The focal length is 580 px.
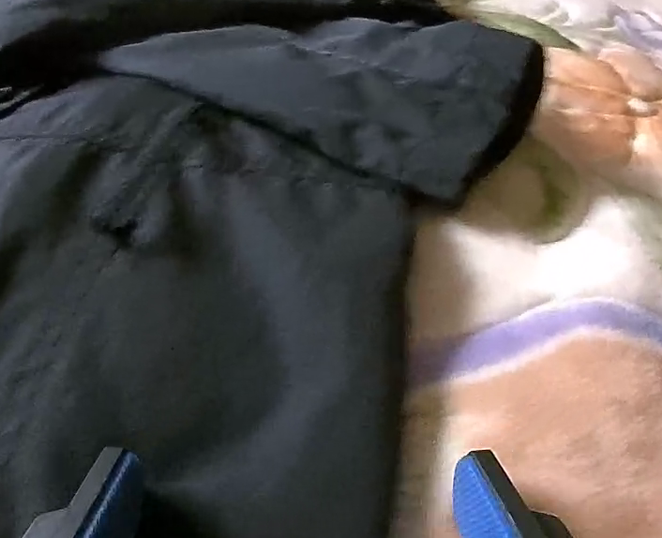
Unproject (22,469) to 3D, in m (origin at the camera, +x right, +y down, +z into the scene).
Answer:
(-0.072, 0.046, 0.118)

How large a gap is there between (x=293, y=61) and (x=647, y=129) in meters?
0.186

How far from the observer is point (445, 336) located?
164 millimetres

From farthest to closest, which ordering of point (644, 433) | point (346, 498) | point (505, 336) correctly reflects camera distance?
point (505, 336) > point (644, 433) > point (346, 498)

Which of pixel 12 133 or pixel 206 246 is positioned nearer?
pixel 206 246

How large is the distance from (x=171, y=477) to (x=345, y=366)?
0.051 meters

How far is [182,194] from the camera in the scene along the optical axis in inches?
7.54

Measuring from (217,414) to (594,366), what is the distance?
4.21 inches

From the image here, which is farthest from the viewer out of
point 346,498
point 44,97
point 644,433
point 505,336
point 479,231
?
point 44,97

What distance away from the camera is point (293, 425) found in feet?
0.439

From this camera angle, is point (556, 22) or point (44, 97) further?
point (556, 22)

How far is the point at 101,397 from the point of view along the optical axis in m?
0.135

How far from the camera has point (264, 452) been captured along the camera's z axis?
0.128 meters

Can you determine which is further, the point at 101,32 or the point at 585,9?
the point at 585,9

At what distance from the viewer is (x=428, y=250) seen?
18.9 cm

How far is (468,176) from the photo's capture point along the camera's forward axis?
0.200m

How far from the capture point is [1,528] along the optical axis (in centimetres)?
10.7

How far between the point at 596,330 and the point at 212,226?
12.4cm

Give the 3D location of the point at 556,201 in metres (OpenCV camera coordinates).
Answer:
(0.088, -0.027, 0.216)

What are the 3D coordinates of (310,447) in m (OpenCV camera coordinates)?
(-0.004, 0.041, 0.130)

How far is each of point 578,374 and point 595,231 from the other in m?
0.073

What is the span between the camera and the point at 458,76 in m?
0.217

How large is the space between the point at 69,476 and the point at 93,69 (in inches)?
8.74
